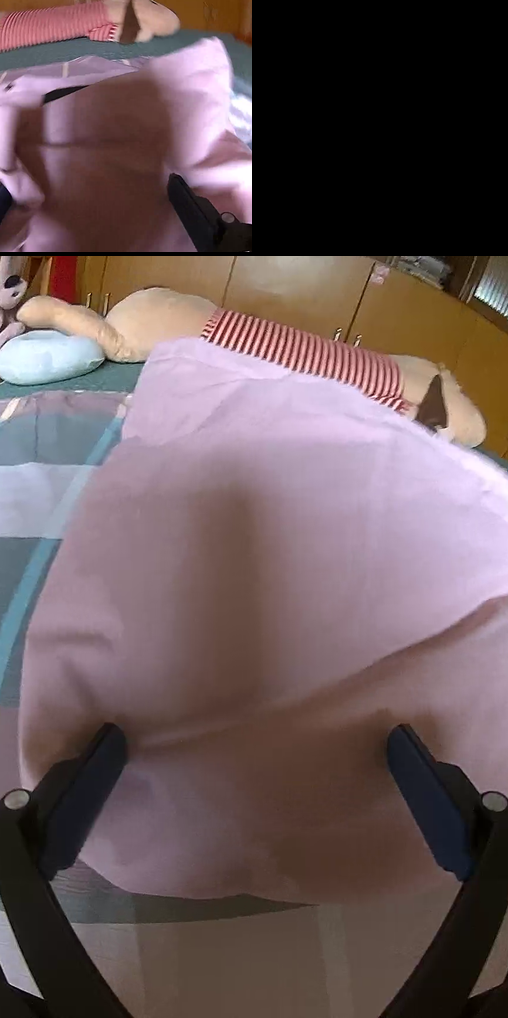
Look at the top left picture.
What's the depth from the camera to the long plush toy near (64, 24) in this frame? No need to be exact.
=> 27 inches
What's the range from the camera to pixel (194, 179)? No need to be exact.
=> 5 inches
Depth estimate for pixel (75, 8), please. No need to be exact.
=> 27 inches
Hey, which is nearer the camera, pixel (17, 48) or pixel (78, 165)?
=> pixel (78, 165)
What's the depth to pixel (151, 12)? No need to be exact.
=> 27 inches
